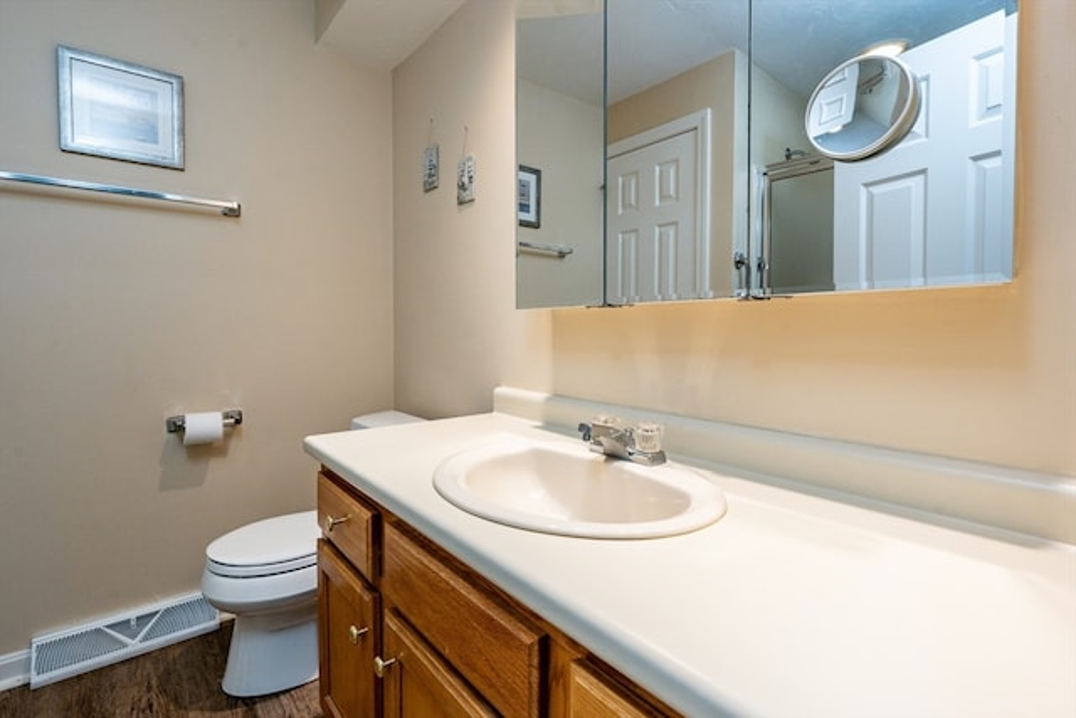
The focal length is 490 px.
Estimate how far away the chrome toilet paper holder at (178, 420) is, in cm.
170.8
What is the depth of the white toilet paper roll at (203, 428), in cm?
164.1
